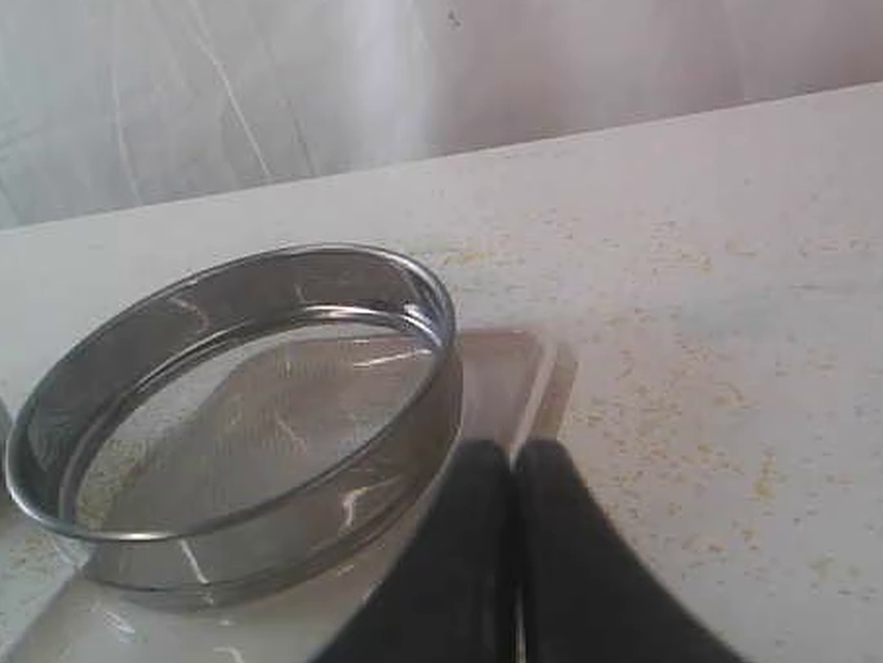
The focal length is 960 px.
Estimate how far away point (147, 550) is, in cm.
37.1
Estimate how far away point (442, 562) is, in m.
0.09
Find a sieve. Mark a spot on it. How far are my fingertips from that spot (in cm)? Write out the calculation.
Where the fingertips would meet: at (504, 530), depth ≈ 12.0 cm
Sieve: at (249, 421), depth ≈ 50.1 cm
Forward = object depth − fingertip depth = 50.1 − 12.0 = 38.1 cm
Right of the fingertips ≈ -12.8 cm
Down from the fingertips ≈ 5.0 cm
Distance = √(forward² + right² + down²) = √(38.1² + (-12.8)² + 5.0²) = 40.5 cm
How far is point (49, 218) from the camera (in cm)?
103.8
